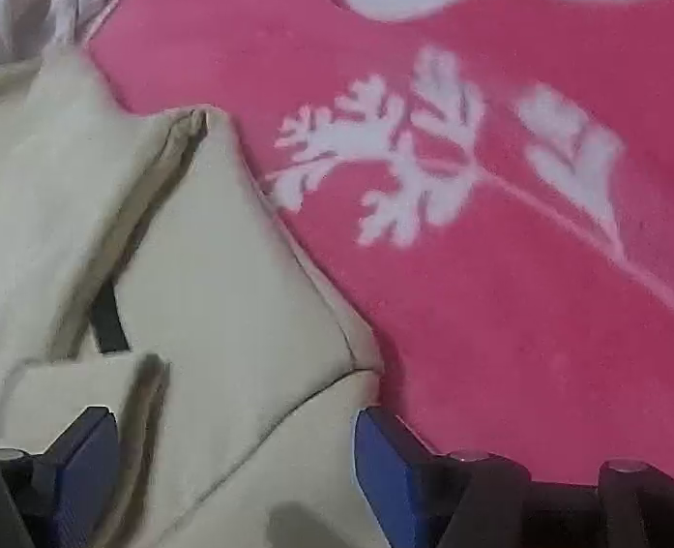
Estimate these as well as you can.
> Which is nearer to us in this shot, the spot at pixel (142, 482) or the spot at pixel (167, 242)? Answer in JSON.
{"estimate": "spot at pixel (142, 482)"}
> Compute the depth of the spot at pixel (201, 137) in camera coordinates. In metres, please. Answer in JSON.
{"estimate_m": 0.318}
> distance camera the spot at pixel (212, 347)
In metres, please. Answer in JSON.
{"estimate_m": 0.235}
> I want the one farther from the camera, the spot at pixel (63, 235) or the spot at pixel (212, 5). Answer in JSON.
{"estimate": "spot at pixel (212, 5)"}
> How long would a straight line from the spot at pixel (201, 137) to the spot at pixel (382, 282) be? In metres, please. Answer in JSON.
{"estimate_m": 0.135}
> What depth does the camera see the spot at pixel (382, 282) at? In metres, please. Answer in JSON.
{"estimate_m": 0.225}
